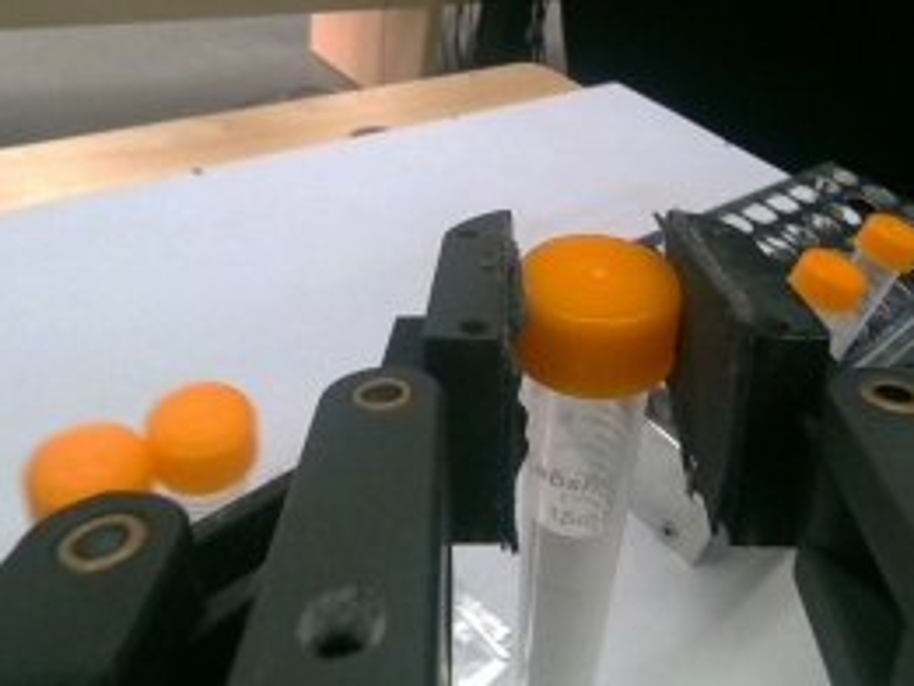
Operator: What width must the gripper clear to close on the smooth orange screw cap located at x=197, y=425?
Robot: 19 mm.
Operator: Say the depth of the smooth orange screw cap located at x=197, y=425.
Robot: 147 mm.
